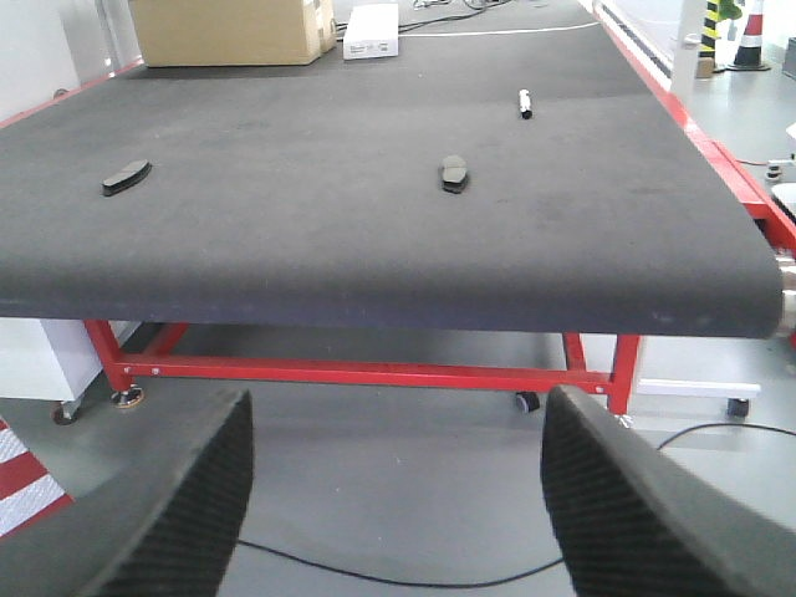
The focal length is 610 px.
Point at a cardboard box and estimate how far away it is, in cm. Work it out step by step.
Location: (230, 27)
Edges: (136, 33), (335, 33)
Size in the image = 335 - 136 = 199 px
True size ≈ 51.7 cm
Distance from the camera = focal length · true size / size in the image = 610 · 51.7 / 199 = 158.5 cm
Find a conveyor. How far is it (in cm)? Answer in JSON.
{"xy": [374, 238], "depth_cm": 72.0}
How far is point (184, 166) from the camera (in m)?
0.98
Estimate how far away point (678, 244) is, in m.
0.65
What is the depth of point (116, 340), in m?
1.47
